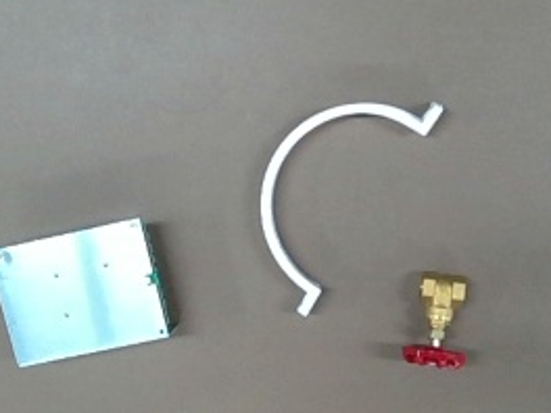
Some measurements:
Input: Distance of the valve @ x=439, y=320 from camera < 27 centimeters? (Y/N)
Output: N
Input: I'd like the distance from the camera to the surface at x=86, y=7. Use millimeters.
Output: Close to 664 millimeters.
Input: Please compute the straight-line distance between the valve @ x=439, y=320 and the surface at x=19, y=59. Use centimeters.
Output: Just about 40.3 centimeters.
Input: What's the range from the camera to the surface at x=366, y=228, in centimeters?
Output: Somewhere near 66.4 centimeters.
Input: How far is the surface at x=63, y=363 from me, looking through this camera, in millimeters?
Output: Estimated at 700 millimeters.
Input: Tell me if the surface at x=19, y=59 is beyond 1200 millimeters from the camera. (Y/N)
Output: N
